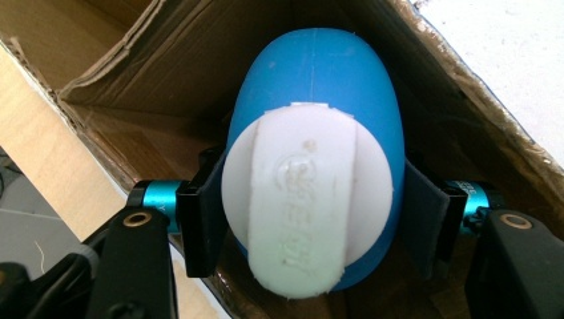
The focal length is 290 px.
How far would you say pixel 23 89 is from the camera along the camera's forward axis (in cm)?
30.2

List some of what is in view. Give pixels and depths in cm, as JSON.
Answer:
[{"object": "white cap", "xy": [306, 205], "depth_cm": 6.1}, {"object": "bottle", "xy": [313, 85], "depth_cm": 7.8}]

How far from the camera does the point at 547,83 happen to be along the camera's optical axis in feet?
0.711

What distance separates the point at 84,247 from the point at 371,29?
0.097m

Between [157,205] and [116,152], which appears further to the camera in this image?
[116,152]

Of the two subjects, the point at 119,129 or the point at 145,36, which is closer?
the point at 145,36

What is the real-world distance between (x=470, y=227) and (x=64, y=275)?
97mm

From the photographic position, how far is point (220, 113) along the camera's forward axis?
226 mm

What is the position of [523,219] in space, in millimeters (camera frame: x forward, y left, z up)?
(67, -56, -14)

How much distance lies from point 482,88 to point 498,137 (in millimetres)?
15

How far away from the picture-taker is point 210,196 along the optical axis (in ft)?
0.267

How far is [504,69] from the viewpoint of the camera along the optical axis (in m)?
0.220

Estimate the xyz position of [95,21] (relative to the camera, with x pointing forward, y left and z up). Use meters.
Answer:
(0.164, 0.107, 0.079)

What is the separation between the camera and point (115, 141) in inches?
4.31

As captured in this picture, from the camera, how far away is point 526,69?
0.218m

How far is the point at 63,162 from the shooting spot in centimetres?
29.8

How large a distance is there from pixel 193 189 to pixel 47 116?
317 mm

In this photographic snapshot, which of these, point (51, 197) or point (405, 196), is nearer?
point (405, 196)
